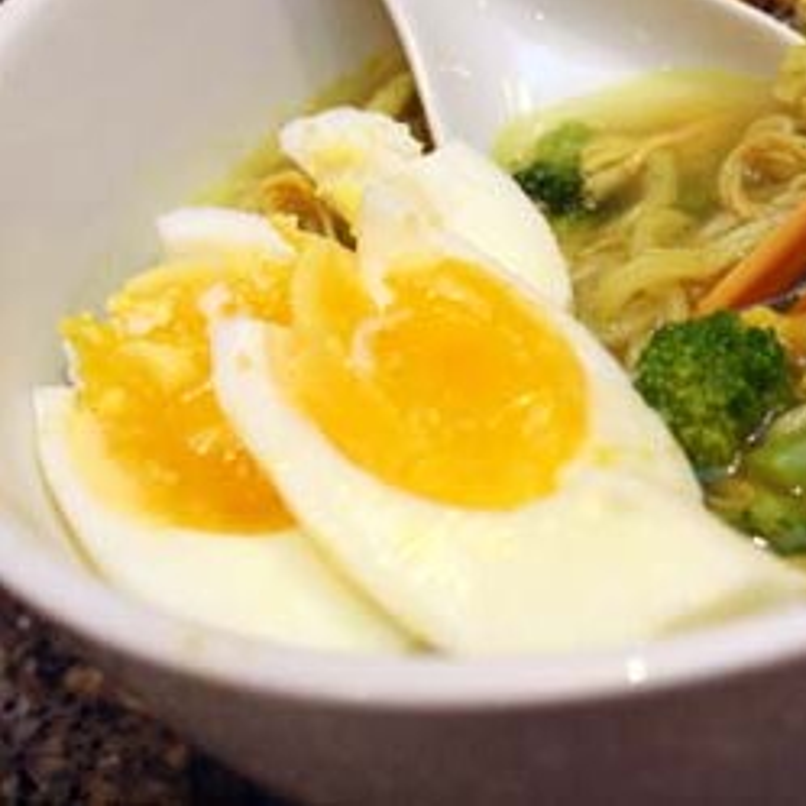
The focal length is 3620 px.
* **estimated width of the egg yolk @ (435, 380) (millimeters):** 32
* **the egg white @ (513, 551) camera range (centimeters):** 34
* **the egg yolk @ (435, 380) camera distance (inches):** 14
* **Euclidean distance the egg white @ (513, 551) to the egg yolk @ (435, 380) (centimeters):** 3
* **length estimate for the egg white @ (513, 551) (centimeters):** 6
